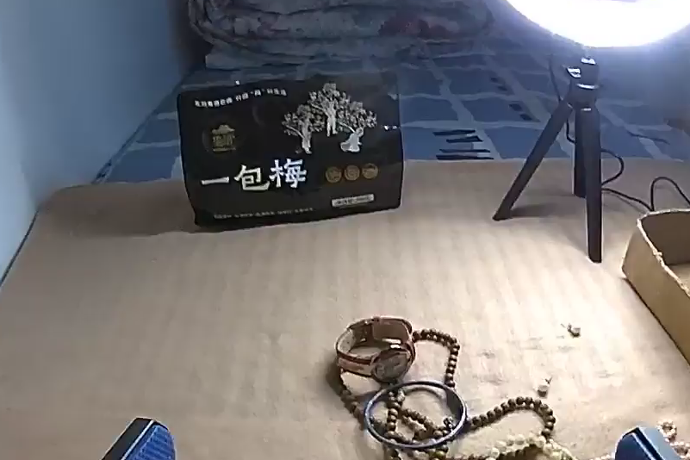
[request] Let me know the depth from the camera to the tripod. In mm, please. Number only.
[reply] 484
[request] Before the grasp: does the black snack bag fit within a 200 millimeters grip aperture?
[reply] Yes.
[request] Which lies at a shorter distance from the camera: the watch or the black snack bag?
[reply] watch
